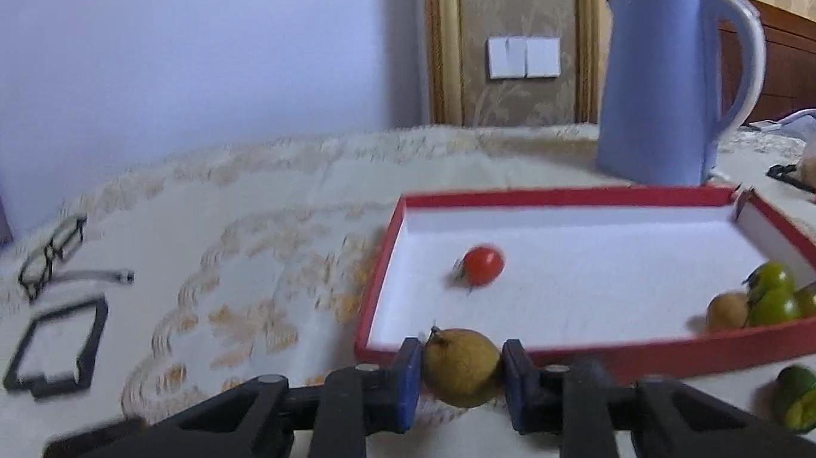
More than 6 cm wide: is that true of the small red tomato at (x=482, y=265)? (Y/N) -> N.
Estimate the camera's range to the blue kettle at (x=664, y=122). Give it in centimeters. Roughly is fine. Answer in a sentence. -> The depth of the blue kettle at (x=664, y=122) is 43 cm.
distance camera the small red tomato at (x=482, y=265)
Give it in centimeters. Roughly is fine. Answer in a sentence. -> The small red tomato at (x=482, y=265) is at a depth of 28 cm.
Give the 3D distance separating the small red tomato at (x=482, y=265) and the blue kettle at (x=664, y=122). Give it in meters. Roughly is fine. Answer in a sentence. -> The actual distance between the small red tomato at (x=482, y=265) and the blue kettle at (x=664, y=122) is close to 0.29 m.
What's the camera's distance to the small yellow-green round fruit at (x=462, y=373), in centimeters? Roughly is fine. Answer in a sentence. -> The small yellow-green round fruit at (x=462, y=373) appears at a camera distance of 13 cm.
